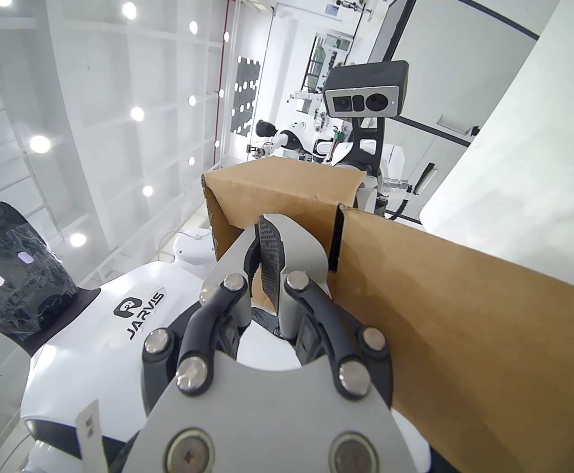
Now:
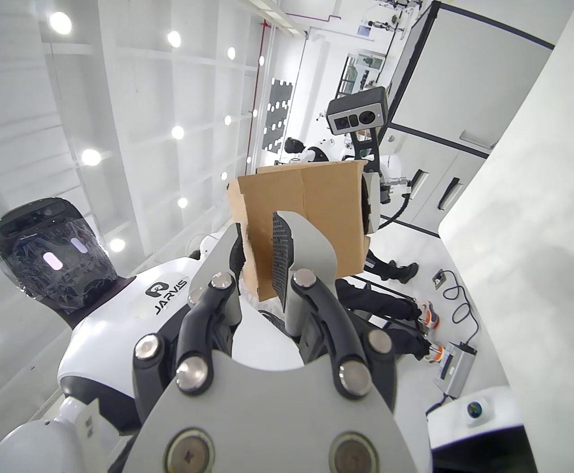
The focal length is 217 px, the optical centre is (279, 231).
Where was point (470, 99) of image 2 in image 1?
[450, 84]
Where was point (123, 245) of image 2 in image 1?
[84, 240]
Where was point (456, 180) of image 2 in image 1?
[431, 165]
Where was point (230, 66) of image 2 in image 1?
[192, 41]
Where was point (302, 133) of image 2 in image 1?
[272, 115]
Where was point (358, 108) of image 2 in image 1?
[367, 87]
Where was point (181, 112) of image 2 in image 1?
[140, 91]
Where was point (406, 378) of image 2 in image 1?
hidden
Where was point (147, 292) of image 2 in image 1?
[116, 311]
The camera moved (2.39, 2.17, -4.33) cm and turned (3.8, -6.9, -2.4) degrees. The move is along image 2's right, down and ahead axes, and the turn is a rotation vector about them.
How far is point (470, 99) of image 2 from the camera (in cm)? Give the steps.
Same point in image 1: (450, 84)
Lens distortion: too large to triangulate
Estimated depth ≈ 66.3 cm
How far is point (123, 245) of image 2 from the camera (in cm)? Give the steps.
Same point in image 1: (84, 240)
Lens distortion: small
With the camera's turn undone = (84, 240) rotated by (-3.8, 6.9, 2.4) degrees = (126, 246)
Parallax in x = 126 − 123 = 3 px, too small to triangulate
Estimated depth ≈ 413.7 cm
